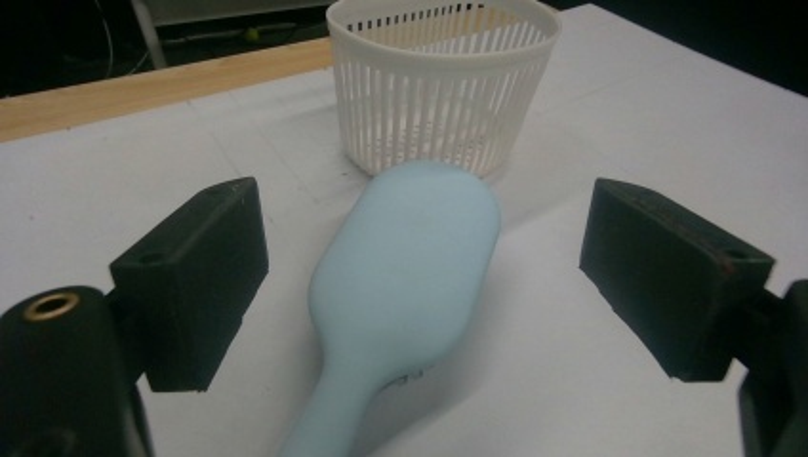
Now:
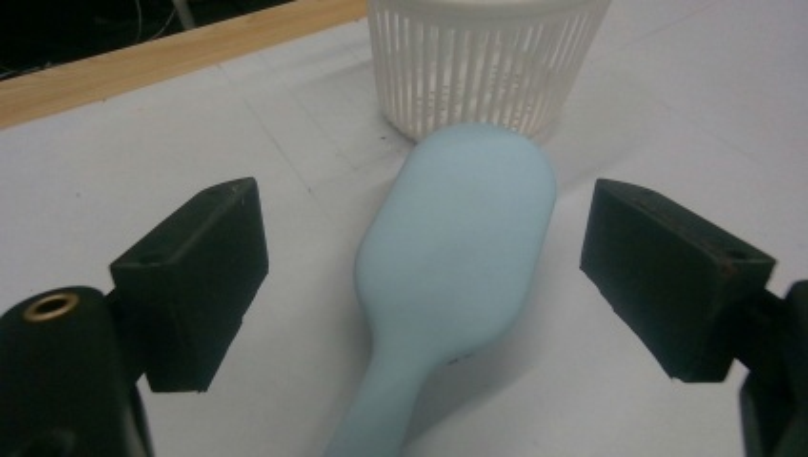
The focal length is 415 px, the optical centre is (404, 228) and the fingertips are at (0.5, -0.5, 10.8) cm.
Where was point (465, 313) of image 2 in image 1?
[414, 329]
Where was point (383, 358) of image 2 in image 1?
[332, 375]
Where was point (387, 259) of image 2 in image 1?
[341, 281]
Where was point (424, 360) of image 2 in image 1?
[372, 376]
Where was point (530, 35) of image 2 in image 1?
[476, 86]
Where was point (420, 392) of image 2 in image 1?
[367, 408]
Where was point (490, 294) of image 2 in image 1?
[438, 311]
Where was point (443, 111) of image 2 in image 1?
[400, 152]
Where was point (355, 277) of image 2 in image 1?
[309, 297]
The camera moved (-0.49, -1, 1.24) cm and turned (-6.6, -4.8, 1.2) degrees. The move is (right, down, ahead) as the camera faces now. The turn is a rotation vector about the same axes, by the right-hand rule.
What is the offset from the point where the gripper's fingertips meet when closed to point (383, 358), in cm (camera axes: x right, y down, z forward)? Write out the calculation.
In image 1: (332, 375)
Lens distortion: small
Without the rotation = (332, 375) rotated by (6.6, 4.8, -1.2) degrees = (372, 323)
Parallax in y = 323 - 358 = -35 px
Pixels from centre = 323 - 228 = 95 px
Depth = (focal length · move down - pixels from centre · move ahead) / parallax = (415 · (-1) - 95 · 1.24) / (-35) = (-415 - 117.8) / (-35) = -532.8 / (-35) = 15.2 cm
Right of the camera = (x - centre x) · depth / focal length = (383 - 404) · 15.2 / 415 = -0.8 cm
Down from the camera = (y - centre y) · depth / focal length = (358 - 228) · 15.2 / 415 = 4.8 cm
From the fingertips = (right, down, depth) - fingertips = (-0.8, 4.8, 15.2) - (0.5, -0.5, 10.8) = (-1.3, 5.3, 4.4) cm
Between the fingers? no
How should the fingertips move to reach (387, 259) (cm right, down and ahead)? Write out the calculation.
In image 1: (341, 281)
Lens distortion: small
Without the rotation = (341, 281) rotated by (6.6, 4.8, -1.2) degrees = (377, 234)
Parallax in y = 234 - 259 = -25 px
Pixels from centre = 234 - 228 = 6 px
Depth = (focal length · move down - pixels from centre · move ahead) / parallax = (415 · (-1) - 6 · 1.24) / (-25) = (-415 - 7.44) / (-25) = -422.44 / (-25) = 16.9 cm
Right of the camera = (x - centre x) · depth / focal length = (387 - 404) · 16.9 / 415 = -0.7 cm
Down from the camera = (y - centre y) · depth / focal length = (259 - 228) · 16.9 / 415 = 1.3 cm
From the fingertips = (right, down, depth) - fingertips = (-0.7, 1.3, 16.9) - (0.5, -0.5, 10.8) = (-1.2, 1.8, 6.1) cm
Between the fingers? no
